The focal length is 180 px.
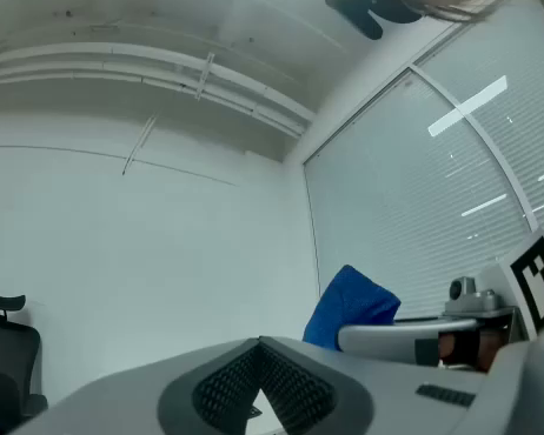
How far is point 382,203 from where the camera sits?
36.10 inches

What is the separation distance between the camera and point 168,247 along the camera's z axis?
0.976 meters

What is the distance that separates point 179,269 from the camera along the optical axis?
3.111 feet

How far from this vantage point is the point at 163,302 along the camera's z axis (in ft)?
2.668

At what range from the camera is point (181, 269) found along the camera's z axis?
3.132ft

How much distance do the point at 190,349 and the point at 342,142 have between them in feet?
5.608

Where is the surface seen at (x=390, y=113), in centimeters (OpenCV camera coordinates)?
(74.2, -68.1, 97.5)

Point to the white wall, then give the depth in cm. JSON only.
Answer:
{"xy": [250, 266], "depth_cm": 120.5}

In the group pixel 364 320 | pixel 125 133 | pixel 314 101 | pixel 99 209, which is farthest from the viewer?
pixel 314 101

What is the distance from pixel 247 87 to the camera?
1302mm

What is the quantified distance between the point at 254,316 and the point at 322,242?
688mm

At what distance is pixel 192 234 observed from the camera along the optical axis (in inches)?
42.96

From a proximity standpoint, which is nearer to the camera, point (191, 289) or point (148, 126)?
point (191, 289)

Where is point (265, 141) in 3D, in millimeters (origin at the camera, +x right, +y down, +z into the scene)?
(-66, -861, 1984)

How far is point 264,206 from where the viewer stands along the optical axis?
5.009 feet

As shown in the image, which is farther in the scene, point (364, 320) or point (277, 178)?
point (277, 178)

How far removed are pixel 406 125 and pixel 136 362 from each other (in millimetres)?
1986

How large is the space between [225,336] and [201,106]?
2158mm
